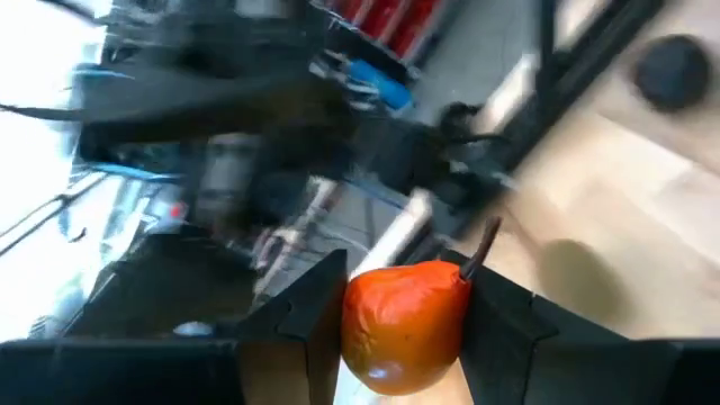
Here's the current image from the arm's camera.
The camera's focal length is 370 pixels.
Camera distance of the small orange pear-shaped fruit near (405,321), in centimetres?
Around 8.3 centimetres.
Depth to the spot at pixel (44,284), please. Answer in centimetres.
397.7 centimetres from the camera.
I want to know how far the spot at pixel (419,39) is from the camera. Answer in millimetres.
That's 3589 millimetres.
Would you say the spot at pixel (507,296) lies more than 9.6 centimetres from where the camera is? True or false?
False
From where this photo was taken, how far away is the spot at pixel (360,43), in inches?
140.4 inches from the camera.
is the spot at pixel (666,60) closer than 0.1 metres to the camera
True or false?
False
